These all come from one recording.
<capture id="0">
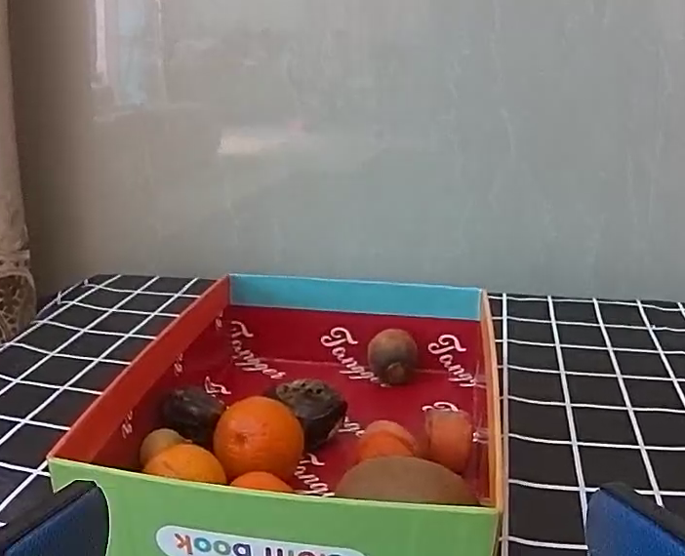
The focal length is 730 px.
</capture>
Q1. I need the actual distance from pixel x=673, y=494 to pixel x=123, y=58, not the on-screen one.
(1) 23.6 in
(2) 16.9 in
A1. 1

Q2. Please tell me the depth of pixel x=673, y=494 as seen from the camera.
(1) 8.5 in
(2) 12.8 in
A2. 2

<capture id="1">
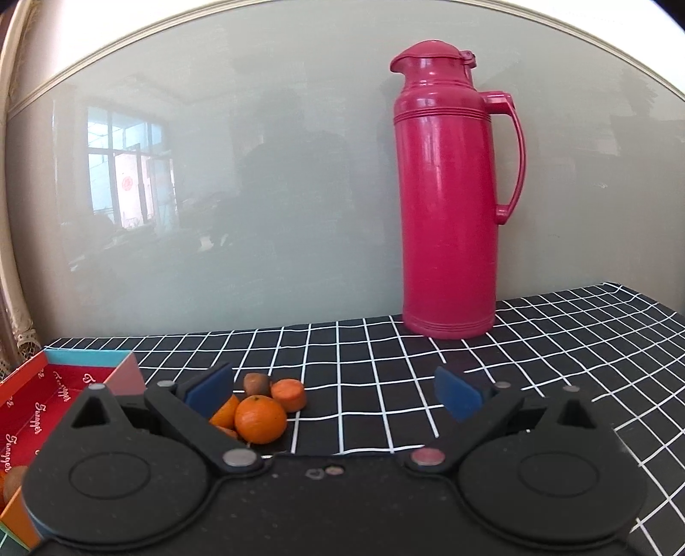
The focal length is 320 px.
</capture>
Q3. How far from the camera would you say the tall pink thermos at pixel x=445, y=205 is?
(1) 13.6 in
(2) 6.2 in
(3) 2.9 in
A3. 1

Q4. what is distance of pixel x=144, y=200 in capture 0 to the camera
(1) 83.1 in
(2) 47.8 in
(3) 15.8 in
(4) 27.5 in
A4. 4

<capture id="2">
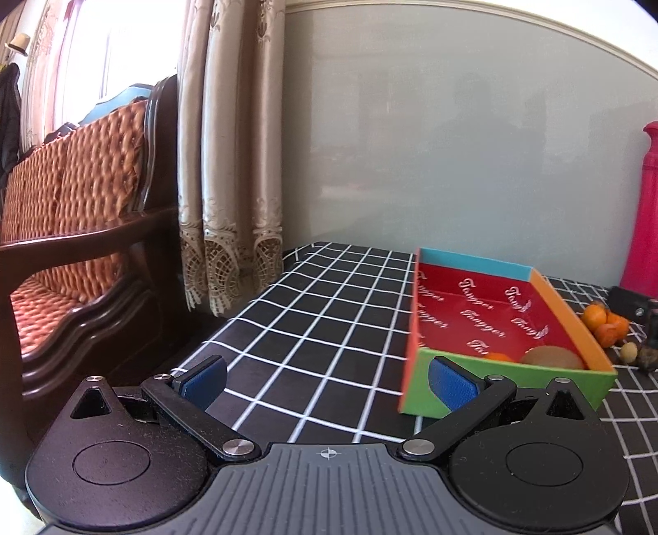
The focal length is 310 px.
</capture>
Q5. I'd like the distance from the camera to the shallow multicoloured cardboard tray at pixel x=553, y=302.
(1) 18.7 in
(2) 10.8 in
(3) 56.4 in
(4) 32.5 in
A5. 2

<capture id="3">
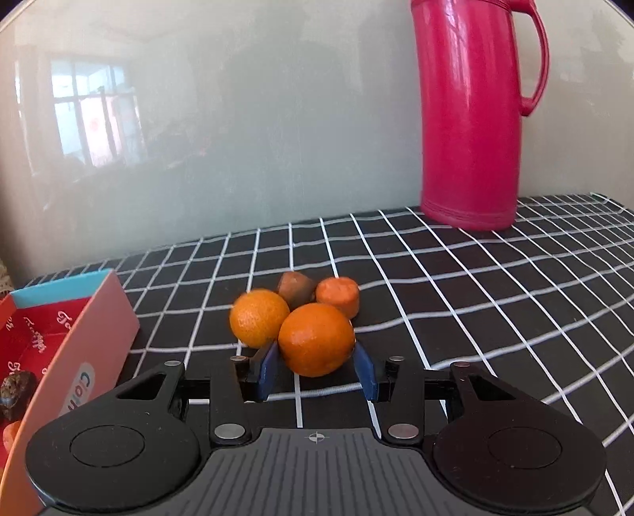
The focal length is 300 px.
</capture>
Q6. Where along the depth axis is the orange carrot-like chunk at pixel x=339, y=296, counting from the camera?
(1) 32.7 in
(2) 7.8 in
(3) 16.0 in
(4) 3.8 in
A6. 2

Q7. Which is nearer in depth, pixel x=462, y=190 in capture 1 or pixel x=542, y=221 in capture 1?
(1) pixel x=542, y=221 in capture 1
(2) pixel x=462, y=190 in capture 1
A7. 2

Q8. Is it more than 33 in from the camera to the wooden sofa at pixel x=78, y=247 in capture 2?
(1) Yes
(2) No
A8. 2

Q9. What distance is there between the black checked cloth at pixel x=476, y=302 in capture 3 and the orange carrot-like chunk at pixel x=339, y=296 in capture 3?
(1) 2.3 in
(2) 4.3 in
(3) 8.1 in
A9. 2

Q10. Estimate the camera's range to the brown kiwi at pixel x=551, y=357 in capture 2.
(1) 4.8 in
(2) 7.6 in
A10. 2

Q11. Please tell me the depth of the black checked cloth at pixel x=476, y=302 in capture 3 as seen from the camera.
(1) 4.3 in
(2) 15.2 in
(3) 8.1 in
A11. 3

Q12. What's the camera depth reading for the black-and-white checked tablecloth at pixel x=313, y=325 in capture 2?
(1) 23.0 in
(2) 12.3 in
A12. 2

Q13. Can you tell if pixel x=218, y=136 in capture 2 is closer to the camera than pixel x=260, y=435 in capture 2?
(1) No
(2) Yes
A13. 1

